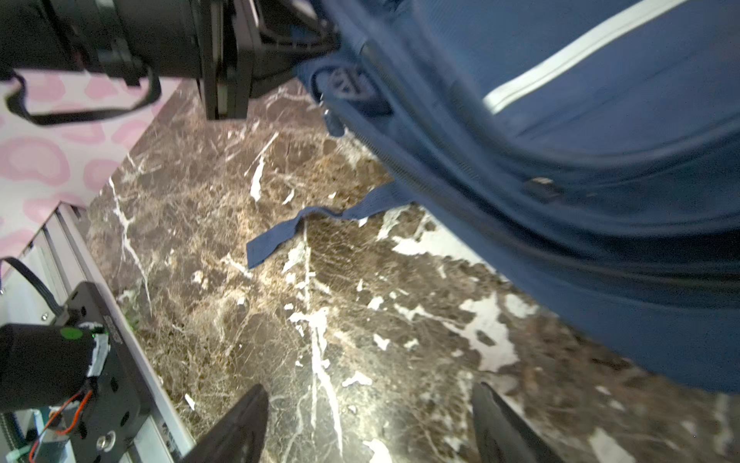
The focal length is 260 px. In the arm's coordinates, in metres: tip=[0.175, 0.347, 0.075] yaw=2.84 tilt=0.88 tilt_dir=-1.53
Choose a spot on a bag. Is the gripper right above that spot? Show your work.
Bag: pixel (548, 119)
Spot straight below the gripper: (409, 361)
Offset right in the image ≈ 0.077 m
Offset up in the image ≈ 0.091 m
Image right, in the arm's axes = (cos(yaw), sin(yaw)) = (cos(2.84), sin(2.84)) = (-0.955, 0.297)
Image up, in the arm's axes = (-sin(yaw), cos(yaw)) = (-0.297, -0.955)
Move = offset right × image right + offset up × image up = 0.077 × (-0.955, 0.297) + 0.091 × (-0.297, -0.955) = (-0.101, -0.064) m
Goal = tip + move = (0.175, 0.347) + (-0.101, -0.064) = (0.074, 0.283) m
Length of the move = √((-0.101)² + (-0.064)²) = 0.120 m
Lined up (within 0.02 m)? 0.120 ≥ 0.02, so no
